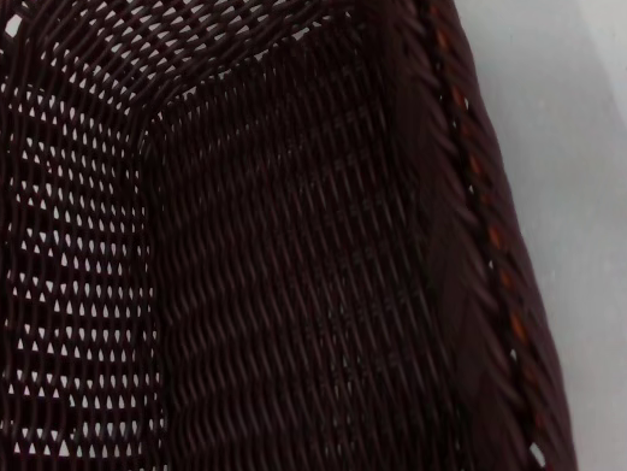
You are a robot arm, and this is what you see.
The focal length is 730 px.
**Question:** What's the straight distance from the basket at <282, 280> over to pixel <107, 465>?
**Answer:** 10.0 cm

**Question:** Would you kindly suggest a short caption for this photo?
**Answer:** Inside an empty woven basket

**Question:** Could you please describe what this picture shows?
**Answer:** It shows a close view into an empty, dark brown woven basket resting on a pale grey surface.

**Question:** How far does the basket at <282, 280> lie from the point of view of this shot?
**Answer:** 31.0 cm

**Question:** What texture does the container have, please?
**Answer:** A woven, wicker-like texture

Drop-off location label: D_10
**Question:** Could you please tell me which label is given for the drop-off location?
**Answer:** The drop-off location label is D_10.

